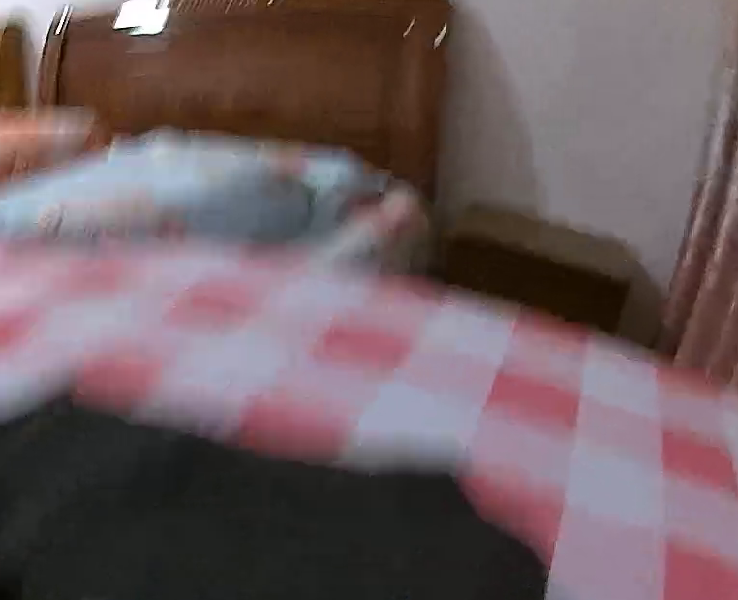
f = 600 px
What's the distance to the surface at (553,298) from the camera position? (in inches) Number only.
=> 52
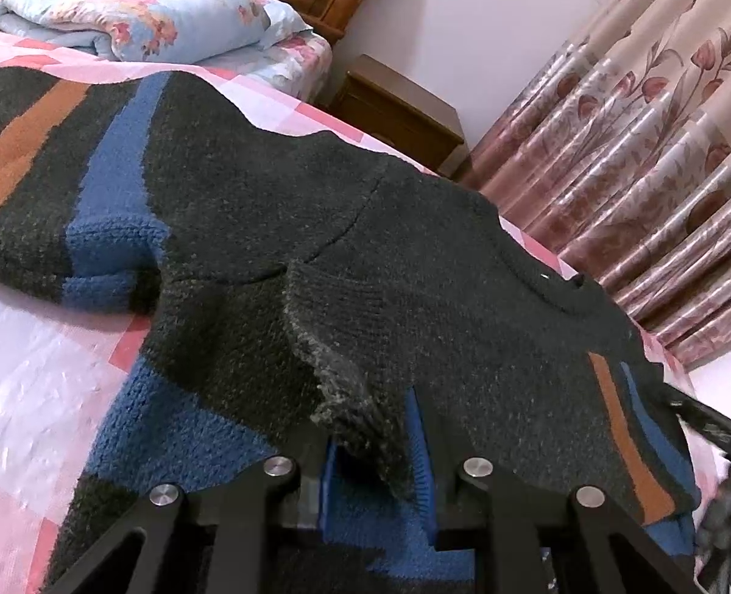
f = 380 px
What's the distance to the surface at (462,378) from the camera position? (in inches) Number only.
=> 6
